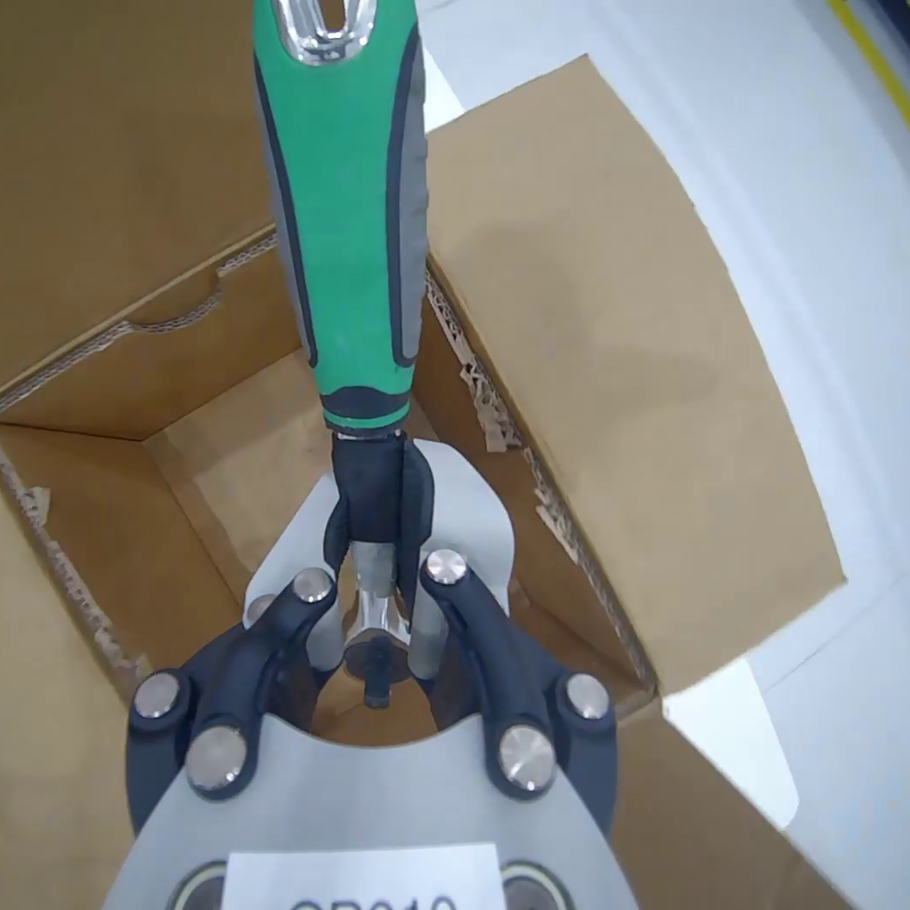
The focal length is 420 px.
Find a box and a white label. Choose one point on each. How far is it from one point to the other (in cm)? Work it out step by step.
Box: pixel (65, 257), depth ≈ 15.8 cm
White label: pixel (459, 876), depth ≈ 4.6 cm
Gap in the image plane ≈ 18.7 cm
Depth gap = 15.8 - 4.6 = 11.2 cm
Total distance = sqrt(gap in the image plane^2 + depth gap^2) = sqrt(18.7^2 + 11.2^2) = 21.8 cm
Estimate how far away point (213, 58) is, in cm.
12.1
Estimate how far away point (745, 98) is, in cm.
107.9
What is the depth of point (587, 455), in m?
0.199
